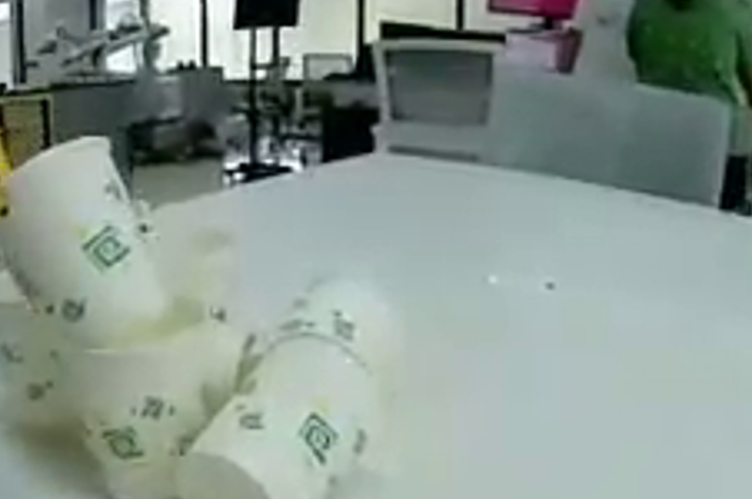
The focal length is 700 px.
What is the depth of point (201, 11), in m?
4.836
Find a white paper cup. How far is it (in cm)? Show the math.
Pixel: (68, 237)
Opposite edges: (36, 158), (111, 343)
Size in the image = √((111 - 36)² + (343 - 158)²) = 200 px
Physical size ≈ 8.1 cm
Distance = focal length · physical size / size in the image = 700 · 8.1 / 200 = 28.4 cm
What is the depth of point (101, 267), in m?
0.274
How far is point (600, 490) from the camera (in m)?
0.286
